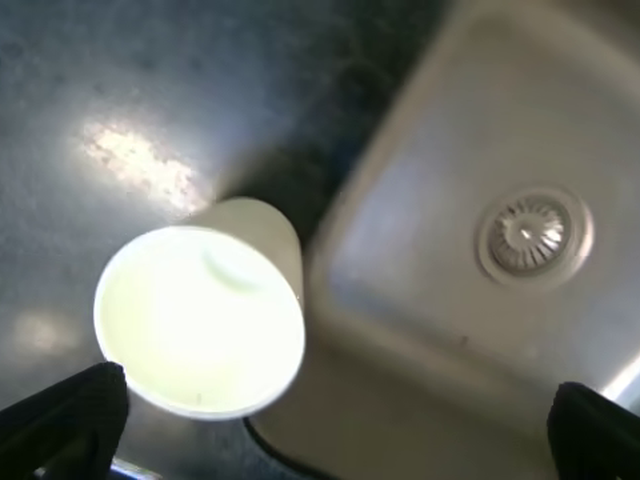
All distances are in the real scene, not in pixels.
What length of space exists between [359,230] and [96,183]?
0.14 metres

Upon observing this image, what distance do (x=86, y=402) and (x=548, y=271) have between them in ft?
0.77

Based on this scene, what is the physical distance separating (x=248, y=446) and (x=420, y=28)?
0.881ft

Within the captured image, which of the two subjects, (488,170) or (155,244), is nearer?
(155,244)

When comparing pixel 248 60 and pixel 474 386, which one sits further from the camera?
pixel 474 386

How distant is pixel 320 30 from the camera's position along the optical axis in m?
0.20

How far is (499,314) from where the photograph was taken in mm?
251

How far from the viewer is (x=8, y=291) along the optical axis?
25.3 cm

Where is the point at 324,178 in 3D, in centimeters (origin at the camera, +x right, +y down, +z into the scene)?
(0.3, -3.2, 22.5)

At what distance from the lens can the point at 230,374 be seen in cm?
17.2

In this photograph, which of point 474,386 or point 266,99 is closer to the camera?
point 266,99

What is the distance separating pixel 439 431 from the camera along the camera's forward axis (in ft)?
0.92

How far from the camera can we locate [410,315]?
0.25 metres

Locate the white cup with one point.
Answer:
(199,322)

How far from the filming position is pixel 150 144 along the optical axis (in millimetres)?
221

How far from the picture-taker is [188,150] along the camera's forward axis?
8.72 inches

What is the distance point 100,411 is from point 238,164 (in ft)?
0.51

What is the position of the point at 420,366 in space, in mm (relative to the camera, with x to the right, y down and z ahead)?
(62, 77, 265)
